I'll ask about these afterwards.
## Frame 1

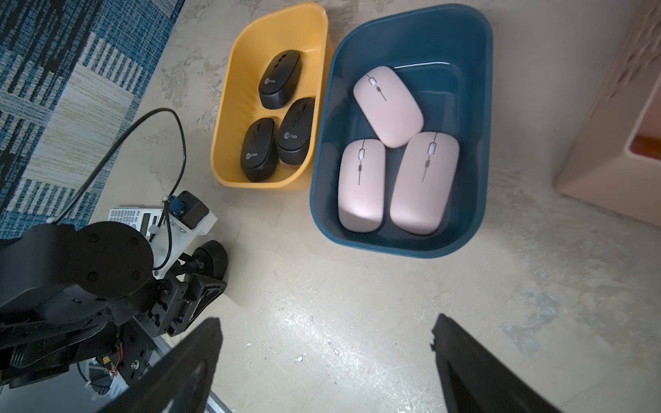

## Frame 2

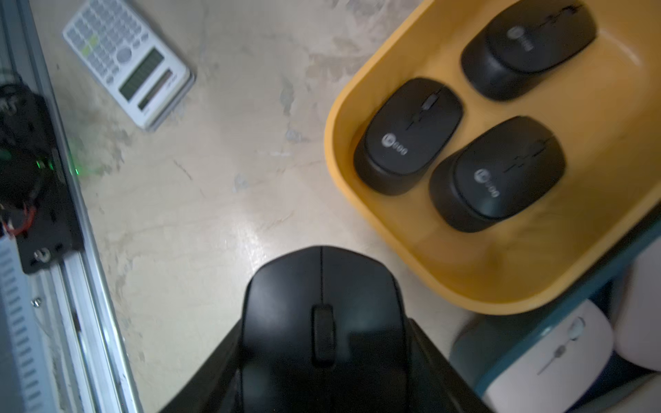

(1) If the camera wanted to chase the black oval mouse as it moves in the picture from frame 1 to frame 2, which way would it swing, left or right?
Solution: right
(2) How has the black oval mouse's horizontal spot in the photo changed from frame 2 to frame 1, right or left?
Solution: left
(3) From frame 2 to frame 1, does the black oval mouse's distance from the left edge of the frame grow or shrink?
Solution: shrink
